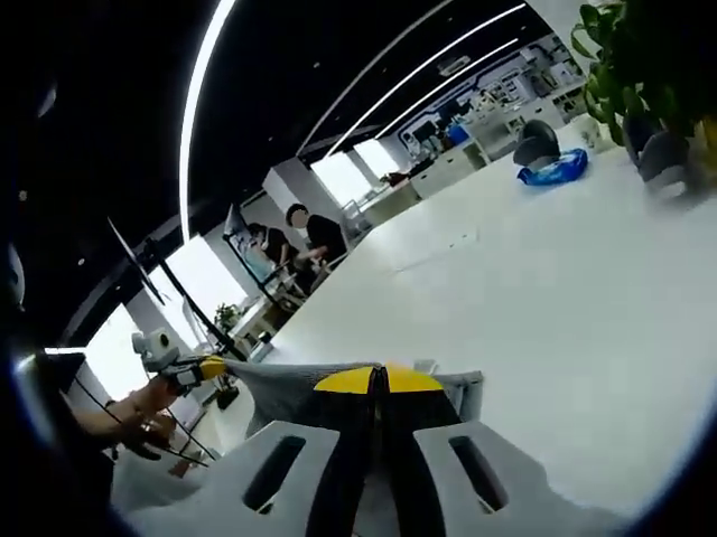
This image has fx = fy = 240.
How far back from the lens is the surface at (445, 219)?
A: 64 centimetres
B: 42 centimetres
A
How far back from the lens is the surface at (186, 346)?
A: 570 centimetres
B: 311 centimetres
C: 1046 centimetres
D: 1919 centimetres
B
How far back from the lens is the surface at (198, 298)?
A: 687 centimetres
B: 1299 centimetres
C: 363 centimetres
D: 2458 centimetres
C
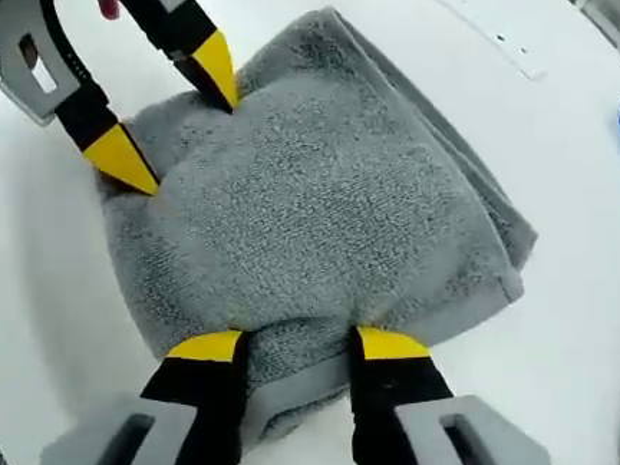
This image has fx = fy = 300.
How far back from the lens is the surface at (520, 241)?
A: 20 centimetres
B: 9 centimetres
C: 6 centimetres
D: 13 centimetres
D
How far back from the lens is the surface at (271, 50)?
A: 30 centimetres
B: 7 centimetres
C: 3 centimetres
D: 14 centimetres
D
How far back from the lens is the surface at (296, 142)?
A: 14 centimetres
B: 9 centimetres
A
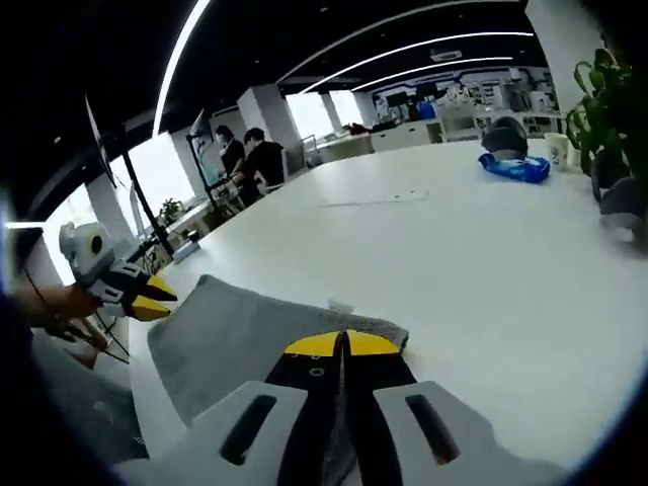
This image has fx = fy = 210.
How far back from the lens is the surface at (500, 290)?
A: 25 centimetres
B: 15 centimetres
B
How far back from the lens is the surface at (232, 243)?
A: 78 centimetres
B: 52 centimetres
B
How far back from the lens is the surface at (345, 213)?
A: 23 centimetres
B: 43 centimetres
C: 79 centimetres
B
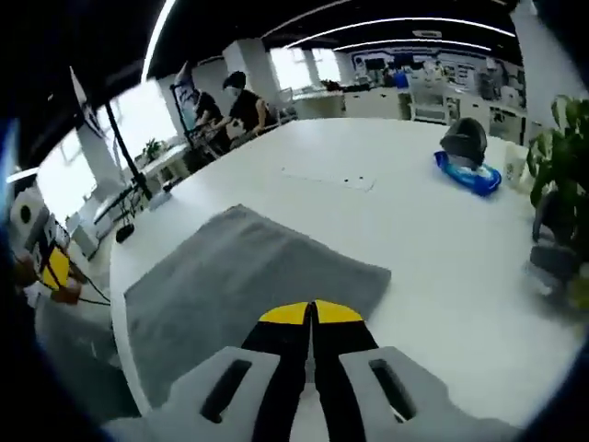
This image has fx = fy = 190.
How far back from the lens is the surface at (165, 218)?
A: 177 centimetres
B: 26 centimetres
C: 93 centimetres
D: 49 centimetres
D
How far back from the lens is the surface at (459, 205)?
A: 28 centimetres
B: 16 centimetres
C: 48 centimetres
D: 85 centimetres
A
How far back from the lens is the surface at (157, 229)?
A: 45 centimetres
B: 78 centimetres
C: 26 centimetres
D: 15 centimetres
A
